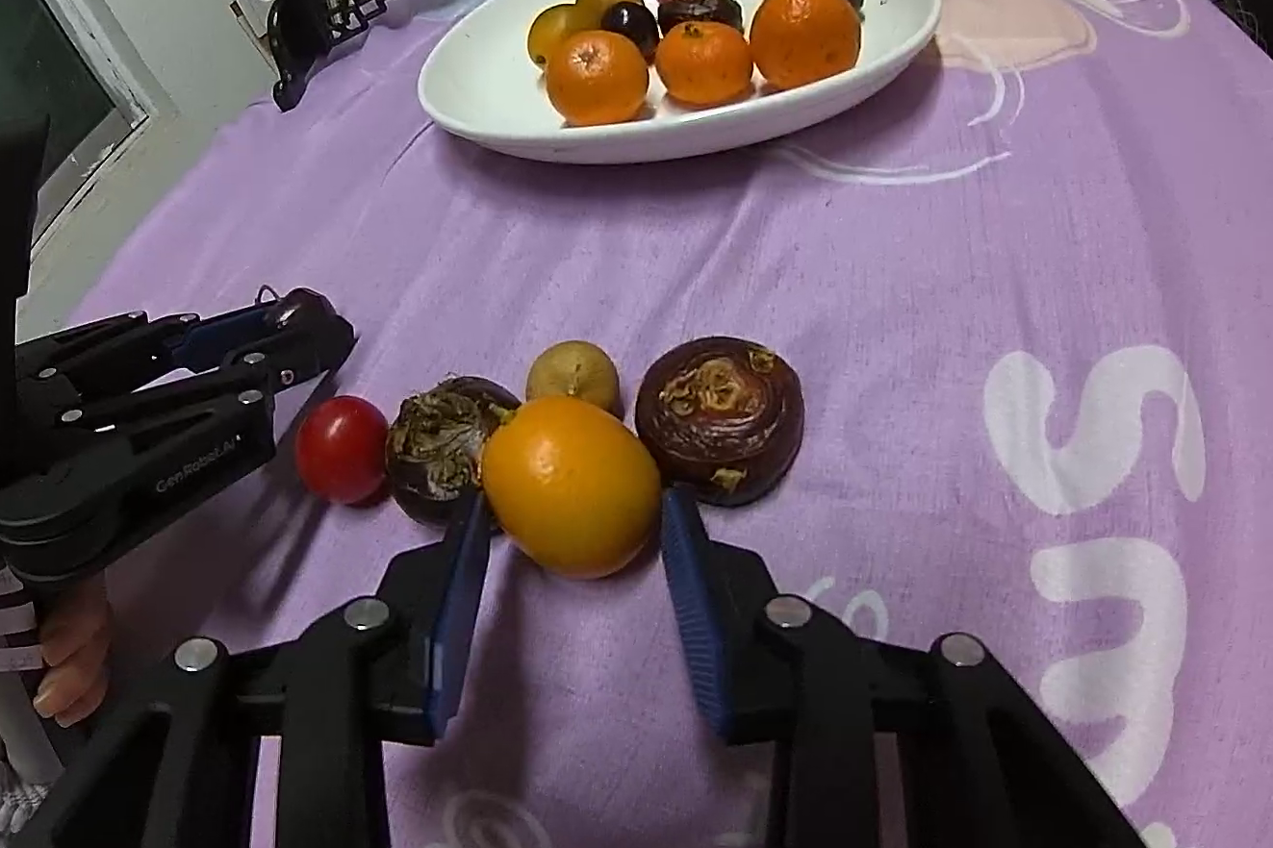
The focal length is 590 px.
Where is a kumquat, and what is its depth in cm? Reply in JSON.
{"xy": [574, 485], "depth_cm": 11.1}
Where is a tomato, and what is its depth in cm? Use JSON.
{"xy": [343, 446], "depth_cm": 14.7}
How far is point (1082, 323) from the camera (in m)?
0.118
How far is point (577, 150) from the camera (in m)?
0.192
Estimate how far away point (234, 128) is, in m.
0.485
